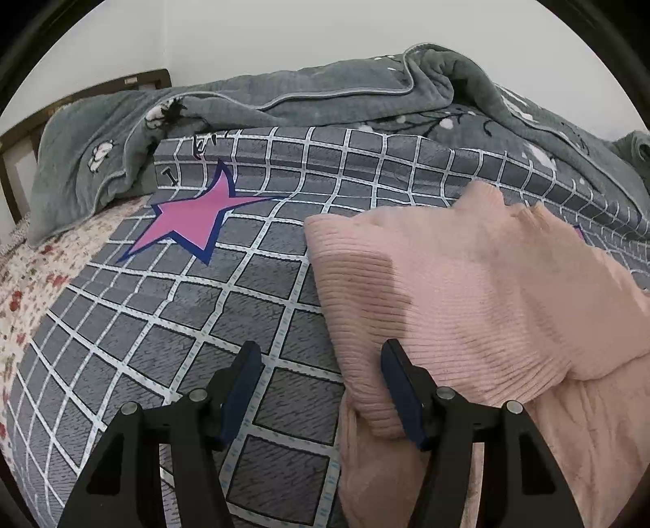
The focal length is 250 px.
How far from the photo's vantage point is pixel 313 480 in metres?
0.07

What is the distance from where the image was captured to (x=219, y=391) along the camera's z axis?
0.07 metres

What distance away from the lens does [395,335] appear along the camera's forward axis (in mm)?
113

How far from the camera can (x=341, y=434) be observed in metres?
0.09

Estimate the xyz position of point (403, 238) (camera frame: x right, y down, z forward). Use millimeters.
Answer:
(55, -29, 160)

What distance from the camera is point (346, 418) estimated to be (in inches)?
3.72

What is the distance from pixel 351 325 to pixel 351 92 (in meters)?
0.31

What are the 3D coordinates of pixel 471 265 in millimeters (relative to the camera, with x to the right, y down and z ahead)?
(104, -12, 152)

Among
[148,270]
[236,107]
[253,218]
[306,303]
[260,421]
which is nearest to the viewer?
[260,421]

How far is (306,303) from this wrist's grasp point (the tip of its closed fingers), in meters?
0.03

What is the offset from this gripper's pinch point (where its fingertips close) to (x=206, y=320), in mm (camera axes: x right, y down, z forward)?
(-67, -13, 4)

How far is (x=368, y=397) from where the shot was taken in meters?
0.10

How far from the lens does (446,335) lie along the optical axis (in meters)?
0.11

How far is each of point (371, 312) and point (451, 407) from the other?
0.208 ft

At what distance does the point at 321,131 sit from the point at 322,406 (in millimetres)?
272

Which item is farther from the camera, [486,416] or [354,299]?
[354,299]

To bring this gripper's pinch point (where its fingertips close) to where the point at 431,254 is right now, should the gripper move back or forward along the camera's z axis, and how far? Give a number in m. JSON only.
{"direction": "forward", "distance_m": 0.025}

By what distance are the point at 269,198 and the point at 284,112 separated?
0.14 metres

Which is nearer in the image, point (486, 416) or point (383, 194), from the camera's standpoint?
point (486, 416)

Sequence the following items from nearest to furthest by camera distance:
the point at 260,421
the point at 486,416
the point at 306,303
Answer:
1. the point at 486,416
2. the point at 260,421
3. the point at 306,303

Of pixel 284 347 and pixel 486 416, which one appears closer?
pixel 486 416

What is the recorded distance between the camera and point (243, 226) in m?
0.20

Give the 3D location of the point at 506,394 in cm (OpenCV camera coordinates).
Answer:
(9.0, 5.5, 8.8)

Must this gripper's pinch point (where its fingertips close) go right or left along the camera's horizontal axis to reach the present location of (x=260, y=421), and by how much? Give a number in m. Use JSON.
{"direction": "left", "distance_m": 0.026}

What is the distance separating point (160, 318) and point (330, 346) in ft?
0.35

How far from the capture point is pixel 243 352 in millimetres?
101

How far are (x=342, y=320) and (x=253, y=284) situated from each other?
0.07m
